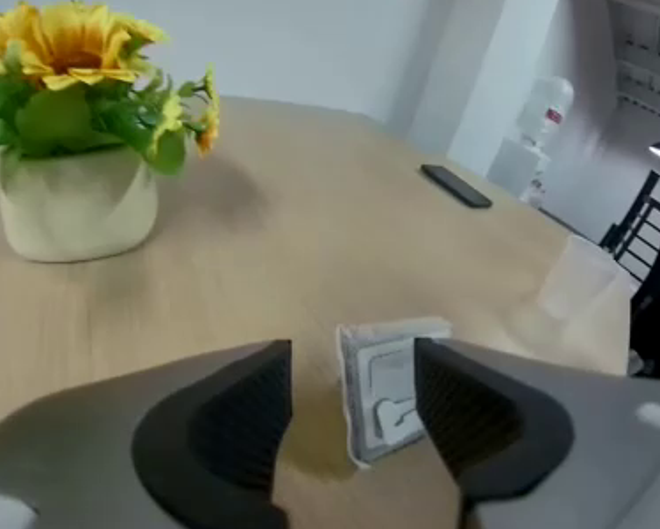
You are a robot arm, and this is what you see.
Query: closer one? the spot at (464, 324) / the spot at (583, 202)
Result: spot at (464, 324)
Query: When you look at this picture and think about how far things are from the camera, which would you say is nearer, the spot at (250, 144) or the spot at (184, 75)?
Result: spot at (250, 144)
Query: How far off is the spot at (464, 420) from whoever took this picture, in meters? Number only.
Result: 0.076
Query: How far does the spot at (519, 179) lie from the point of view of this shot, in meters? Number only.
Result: 1.294
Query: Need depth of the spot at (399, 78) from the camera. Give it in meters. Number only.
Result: 0.881
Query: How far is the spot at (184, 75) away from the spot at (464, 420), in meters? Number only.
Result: 0.854
